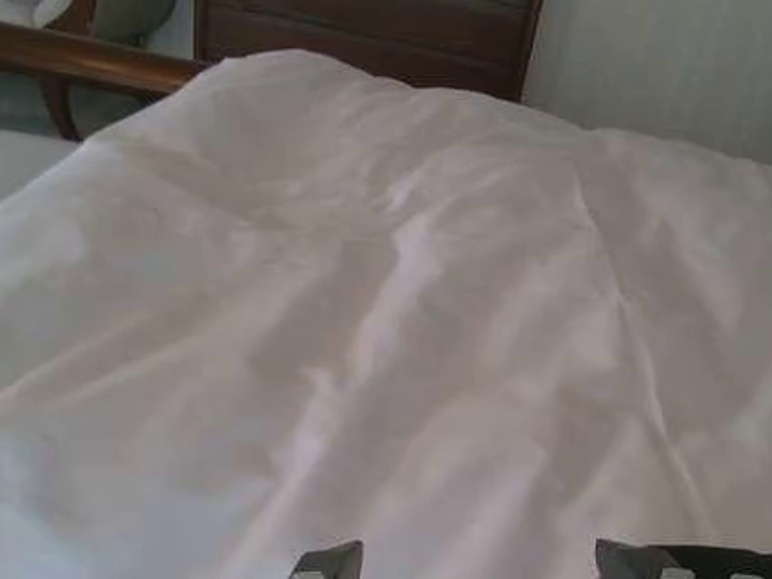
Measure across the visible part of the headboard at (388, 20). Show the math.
Actual size ≈ 114.2 cm
Edges: (197, 20), (537, 20)
Size in the image = 537 − 197 = 340 px
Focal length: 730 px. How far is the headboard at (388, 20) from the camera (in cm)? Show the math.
Distance from the camera = focal length × actual size ÷ size in the image = 730 × 114.2 ÷ 340 = 245.2 cm
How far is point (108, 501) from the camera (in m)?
0.309
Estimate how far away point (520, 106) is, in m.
1.148
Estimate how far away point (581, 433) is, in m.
0.411
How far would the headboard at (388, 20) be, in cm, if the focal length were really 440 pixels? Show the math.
Distance from the camera = focal length × actual size ÷ size in the image = 440 × 114.2 ÷ 340 = 147.8 cm
